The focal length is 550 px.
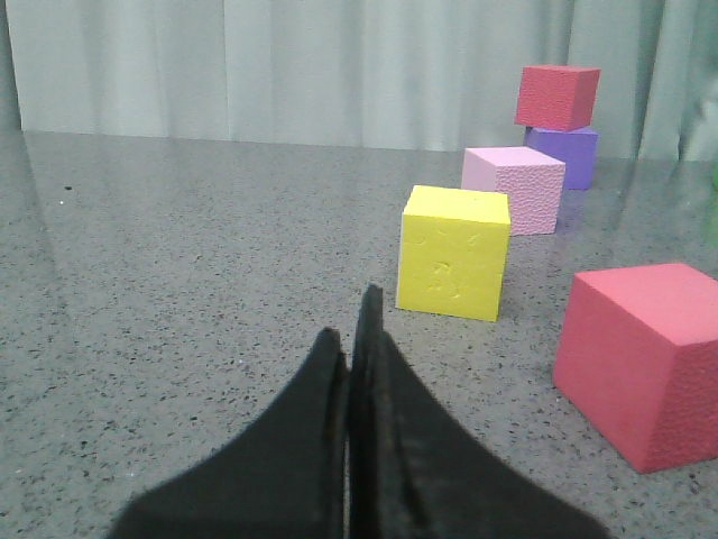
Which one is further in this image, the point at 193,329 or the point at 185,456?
the point at 193,329

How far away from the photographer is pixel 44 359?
0.274 meters

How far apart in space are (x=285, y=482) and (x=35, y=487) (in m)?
0.187

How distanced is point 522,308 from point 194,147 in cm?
51.5

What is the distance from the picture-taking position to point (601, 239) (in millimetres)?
454

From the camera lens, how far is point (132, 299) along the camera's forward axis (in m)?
0.335

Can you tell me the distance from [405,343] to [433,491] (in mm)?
236

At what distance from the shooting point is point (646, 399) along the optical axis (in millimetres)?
211

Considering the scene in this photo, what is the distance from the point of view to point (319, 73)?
2.372 feet

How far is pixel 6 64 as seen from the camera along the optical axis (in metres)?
0.746

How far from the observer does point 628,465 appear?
22.1 cm

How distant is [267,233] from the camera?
0.445 m

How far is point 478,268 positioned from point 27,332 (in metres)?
0.248

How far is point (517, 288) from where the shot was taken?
0.365m

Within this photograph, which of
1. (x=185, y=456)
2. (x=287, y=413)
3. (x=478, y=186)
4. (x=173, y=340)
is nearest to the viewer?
(x=287, y=413)

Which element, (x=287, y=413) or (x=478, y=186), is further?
(x=478, y=186)

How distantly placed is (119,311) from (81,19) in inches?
22.13

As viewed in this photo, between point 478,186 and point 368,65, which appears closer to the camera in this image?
point 478,186

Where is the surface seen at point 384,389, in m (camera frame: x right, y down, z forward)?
(0.004, 0.024, 0.091)

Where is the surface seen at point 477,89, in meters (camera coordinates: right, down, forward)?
(0.153, -0.202, 0.719)

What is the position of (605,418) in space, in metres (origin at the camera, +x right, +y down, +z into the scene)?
(0.103, 0.073, 0.233)

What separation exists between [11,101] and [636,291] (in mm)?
827

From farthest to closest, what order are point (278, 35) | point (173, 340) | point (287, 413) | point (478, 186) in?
point (278, 35)
point (478, 186)
point (173, 340)
point (287, 413)
